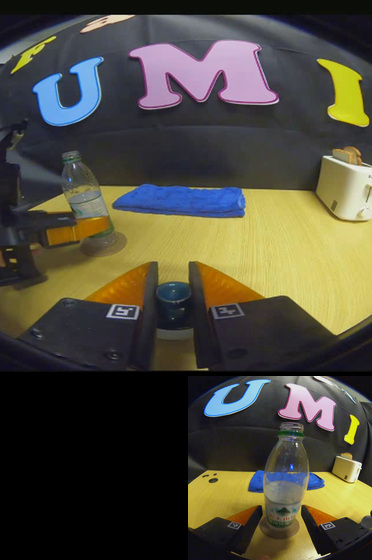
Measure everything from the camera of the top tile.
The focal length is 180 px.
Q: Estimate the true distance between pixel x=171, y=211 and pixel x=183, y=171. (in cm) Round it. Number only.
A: 18
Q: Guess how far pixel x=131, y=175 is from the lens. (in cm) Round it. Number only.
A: 60
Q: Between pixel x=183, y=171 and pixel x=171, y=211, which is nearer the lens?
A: pixel x=171, y=211
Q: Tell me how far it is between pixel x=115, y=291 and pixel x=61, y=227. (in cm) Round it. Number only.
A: 17
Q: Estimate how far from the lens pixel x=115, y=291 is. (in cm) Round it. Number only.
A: 8
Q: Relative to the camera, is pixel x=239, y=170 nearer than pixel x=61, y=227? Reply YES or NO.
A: NO
